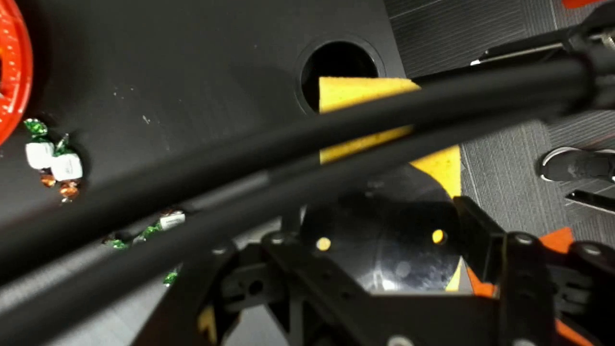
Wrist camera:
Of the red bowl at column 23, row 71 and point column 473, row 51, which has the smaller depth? red bowl at column 23, row 71
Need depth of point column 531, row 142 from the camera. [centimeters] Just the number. 119.9
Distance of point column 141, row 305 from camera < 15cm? Nope.
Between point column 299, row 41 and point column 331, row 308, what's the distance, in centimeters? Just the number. 28.4
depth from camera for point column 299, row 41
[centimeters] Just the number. 32.1
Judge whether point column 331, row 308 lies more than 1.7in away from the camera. Yep.
